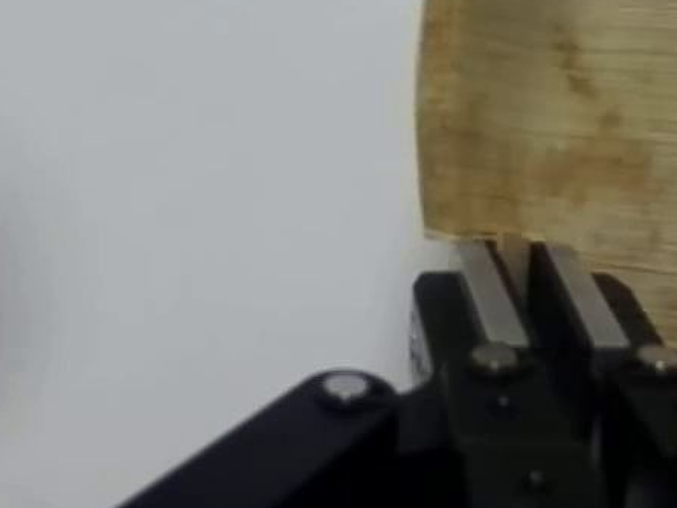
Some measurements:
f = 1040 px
What's the distance to the spot at pixel (x=153, y=319) from the camera position (cm)? No need to be exact. Number only. 27
what depth is the spot at pixel (x=374, y=250) at
I need it in cm. No need to be exact. Number only. 26
How much distance separates the camera from the spot at pixel (x=476, y=481) (cm)? No need to be exact. Number only. 10
Please report the distance between the lens and the spot at pixel (x=75, y=487). I need it in cm. No need to be exact. Number only. 28
The spot at pixel (x=11, y=255) and the spot at pixel (x=305, y=441): which of them is farther from the lens? spot at pixel (x=11, y=255)
Taking depth into account, what's the distance between the spot at pixel (x=75, y=487) and the spot at pixel (x=374, y=250) (cm)? No need to be exact. Number only. 10
